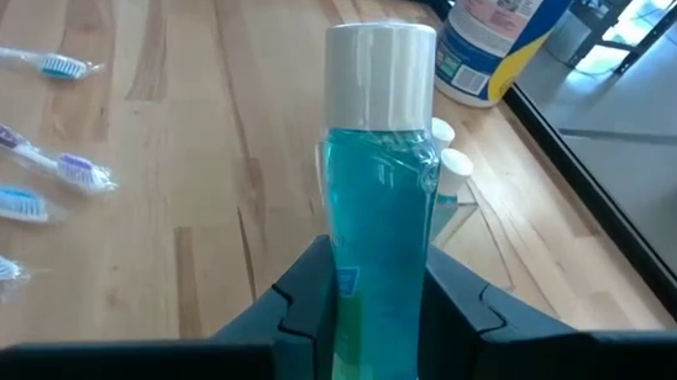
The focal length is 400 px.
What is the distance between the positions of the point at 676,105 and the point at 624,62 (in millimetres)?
526

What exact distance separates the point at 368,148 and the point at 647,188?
2830 millimetres

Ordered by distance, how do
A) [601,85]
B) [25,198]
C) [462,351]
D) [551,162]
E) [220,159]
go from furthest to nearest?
[601,85] > [551,162] > [220,159] > [25,198] > [462,351]

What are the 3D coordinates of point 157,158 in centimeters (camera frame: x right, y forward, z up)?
(-13.3, 29.4, 2.3)

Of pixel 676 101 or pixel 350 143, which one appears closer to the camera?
pixel 350 143

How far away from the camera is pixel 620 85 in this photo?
3.132 m

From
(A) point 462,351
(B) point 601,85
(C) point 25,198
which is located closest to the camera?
(A) point 462,351

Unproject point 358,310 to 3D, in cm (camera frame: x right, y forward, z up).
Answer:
(0.4, 8.5, -2.5)

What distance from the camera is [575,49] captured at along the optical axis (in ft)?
10.045

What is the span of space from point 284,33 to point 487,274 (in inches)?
13.18

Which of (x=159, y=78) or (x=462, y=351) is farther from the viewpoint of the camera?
(x=159, y=78)

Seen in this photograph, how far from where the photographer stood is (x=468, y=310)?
0.066 m

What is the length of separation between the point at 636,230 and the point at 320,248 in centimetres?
42.9

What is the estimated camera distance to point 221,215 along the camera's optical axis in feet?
0.915

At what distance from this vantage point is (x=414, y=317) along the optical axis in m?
0.087

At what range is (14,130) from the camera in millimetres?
271

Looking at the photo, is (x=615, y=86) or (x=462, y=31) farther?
(x=615, y=86)

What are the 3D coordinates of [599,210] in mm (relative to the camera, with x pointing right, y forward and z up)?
(268, 411, -21)

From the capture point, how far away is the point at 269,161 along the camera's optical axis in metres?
0.326

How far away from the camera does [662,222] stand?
2.109 metres

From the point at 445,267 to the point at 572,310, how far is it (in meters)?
0.301

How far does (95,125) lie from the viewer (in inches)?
11.63

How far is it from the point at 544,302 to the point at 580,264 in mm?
72
